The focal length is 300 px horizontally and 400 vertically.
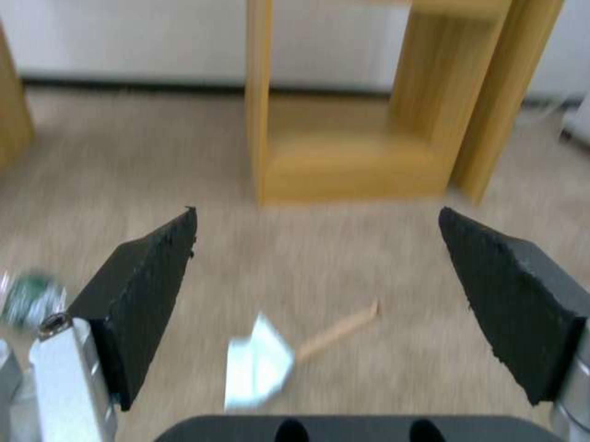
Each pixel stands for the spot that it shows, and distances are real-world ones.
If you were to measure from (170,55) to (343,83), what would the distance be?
68.2 centimetres

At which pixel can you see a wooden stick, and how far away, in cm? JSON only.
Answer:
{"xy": [335, 332], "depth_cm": 55.4}

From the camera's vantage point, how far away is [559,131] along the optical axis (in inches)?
52.69

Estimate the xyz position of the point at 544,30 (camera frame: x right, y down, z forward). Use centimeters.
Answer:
(52.9, -30.7, 62.8)

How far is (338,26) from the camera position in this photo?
1147mm

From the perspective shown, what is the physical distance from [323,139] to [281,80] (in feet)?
1.567

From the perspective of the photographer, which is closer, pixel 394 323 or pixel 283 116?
pixel 394 323

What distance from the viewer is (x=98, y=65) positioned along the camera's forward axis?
1087 mm

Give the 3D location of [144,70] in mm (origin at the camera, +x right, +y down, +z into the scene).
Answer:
(-567, -428, 1119)

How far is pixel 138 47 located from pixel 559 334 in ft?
4.243

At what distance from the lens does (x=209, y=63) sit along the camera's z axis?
3.759 feet

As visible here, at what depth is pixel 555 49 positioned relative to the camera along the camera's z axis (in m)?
1.395

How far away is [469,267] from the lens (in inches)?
4.08

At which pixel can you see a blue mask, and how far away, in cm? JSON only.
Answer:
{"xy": [257, 361], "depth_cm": 48.7}

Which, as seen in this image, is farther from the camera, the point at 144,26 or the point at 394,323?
the point at 144,26

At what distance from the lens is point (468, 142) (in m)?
0.798

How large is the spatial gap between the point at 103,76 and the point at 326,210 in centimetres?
94.0

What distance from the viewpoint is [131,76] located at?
1.119 metres

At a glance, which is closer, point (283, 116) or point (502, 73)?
point (502, 73)
